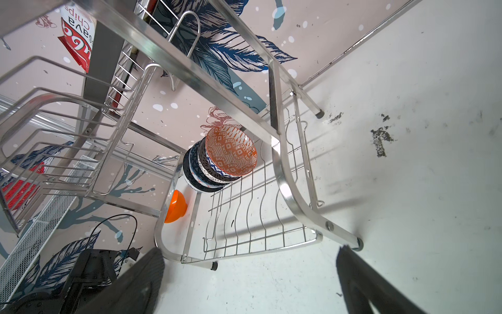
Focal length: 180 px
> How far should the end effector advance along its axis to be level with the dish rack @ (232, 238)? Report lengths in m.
The dish rack @ (232, 238) is 0.217m ahead.
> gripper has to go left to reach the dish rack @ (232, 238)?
Yes
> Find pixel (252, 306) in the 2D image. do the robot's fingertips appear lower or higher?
In the 2D image, the robot's fingertips appear higher than pixel (252, 306).
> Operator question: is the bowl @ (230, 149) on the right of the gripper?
No
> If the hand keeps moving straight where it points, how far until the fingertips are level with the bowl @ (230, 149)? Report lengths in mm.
315mm or so.
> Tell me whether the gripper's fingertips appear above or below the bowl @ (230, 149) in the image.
In the image, the gripper's fingertips are below the bowl @ (230, 149).
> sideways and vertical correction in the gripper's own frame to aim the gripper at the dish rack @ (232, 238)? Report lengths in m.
Move the gripper 0.036m left and 0.252m down.
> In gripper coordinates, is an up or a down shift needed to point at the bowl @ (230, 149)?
Go down.
